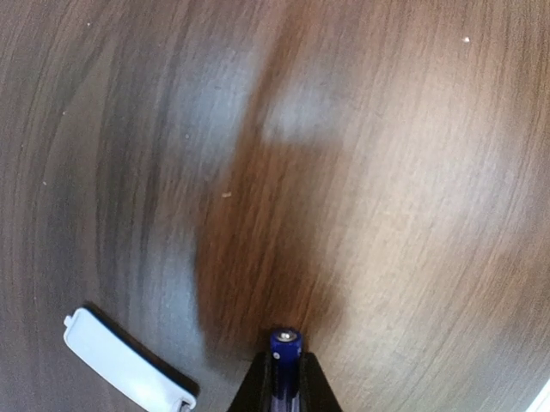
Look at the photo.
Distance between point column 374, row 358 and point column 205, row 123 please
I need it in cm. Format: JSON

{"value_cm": 10.1}

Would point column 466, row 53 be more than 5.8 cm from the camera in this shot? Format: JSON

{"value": true}

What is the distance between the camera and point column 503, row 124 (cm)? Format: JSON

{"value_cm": 8.0}

